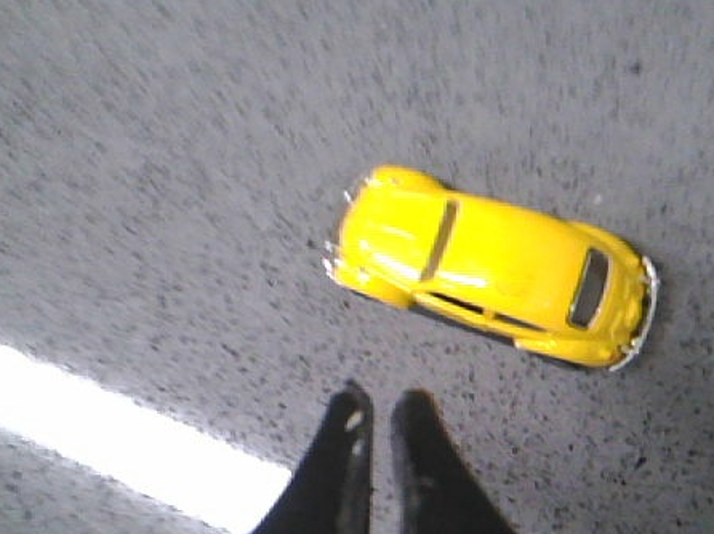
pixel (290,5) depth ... 31.5 centimeters
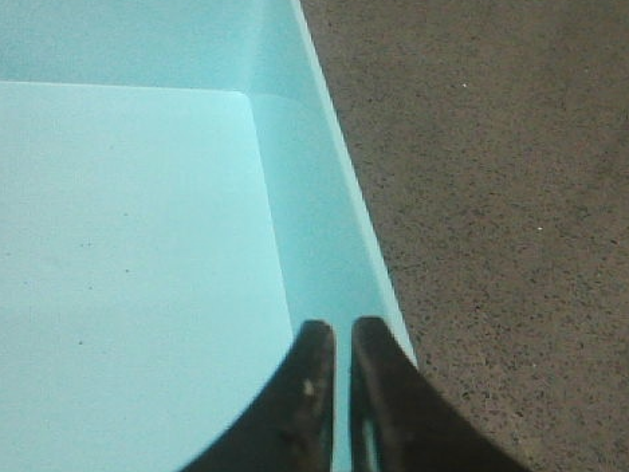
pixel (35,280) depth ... 31.5 centimeters
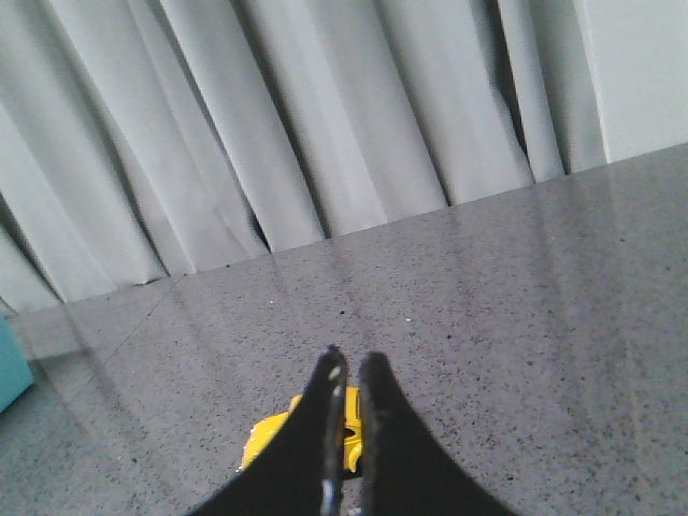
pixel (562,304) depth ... 39.6 centimeters
